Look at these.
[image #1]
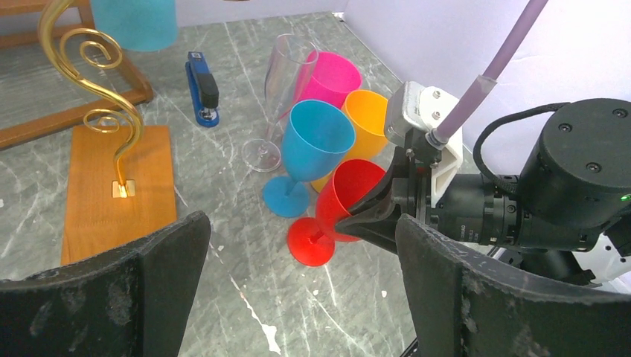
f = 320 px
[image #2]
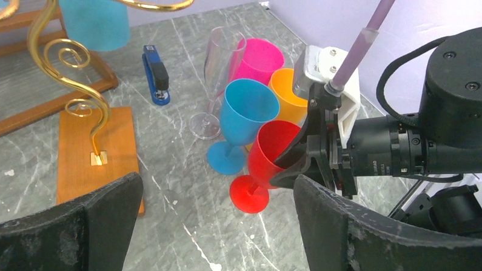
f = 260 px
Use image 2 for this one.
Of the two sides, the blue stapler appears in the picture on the left.
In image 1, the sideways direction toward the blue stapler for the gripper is left.
